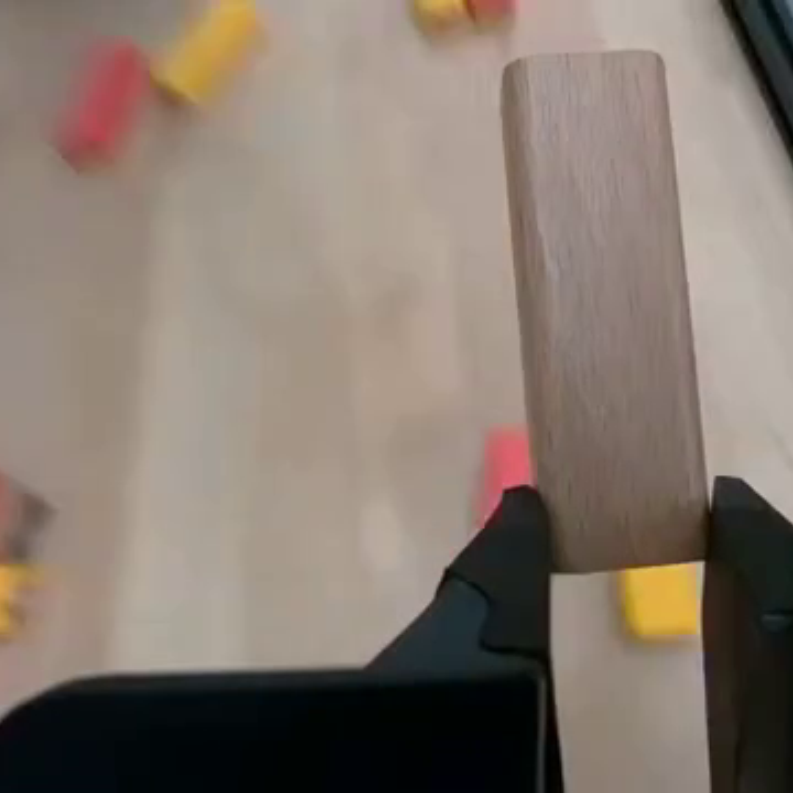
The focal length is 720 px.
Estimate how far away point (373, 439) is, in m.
0.278
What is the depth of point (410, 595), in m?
0.249
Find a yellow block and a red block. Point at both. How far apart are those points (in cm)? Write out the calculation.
Yellow block: pixel (657, 587), depth ≈ 22.7 cm
Red block: pixel (117, 73), depth ≈ 37.6 cm
Offset across the image ≈ 34.5 cm
Depth offset = 37.6 - 22.7 = 14.9 cm
Distance = sqrt(offset across the image^2 + depth offset^2) = sqrt(34.5^2 + 14.9^2) = 37.6 cm
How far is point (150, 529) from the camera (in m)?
0.271
